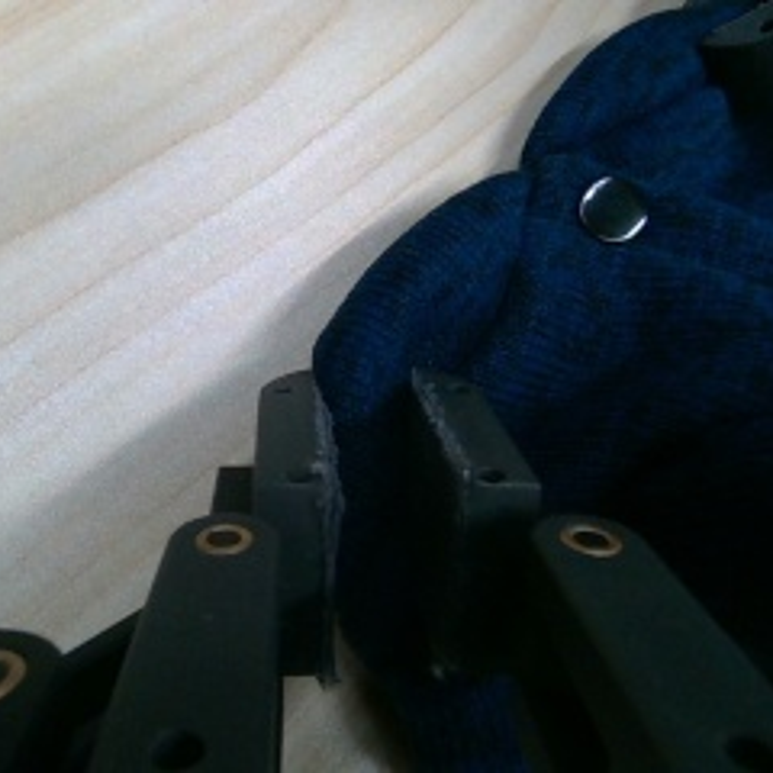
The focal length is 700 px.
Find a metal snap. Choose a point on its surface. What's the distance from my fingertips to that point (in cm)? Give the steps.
Where the fingertips would meet: at (362, 433), depth ≈ 11.4 cm
Metal snap: at (613, 207), depth ≈ 10.3 cm
Forward = object depth − fingertip depth = 10.3 − 11.4 = -1.1 cm
Right of the fingertips ≈ 3.6 cm
Down from the fingertips ≈ -3.4 cm
Straight-line distance = √(forward² + right² + down²) = √((-1.1)² + 3.6² + (-3.4)²) = 5.1 cm
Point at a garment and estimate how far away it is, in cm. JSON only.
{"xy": [748, 372], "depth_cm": 9.5}
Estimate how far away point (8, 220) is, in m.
0.115
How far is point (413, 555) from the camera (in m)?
0.091
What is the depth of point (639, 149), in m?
0.122
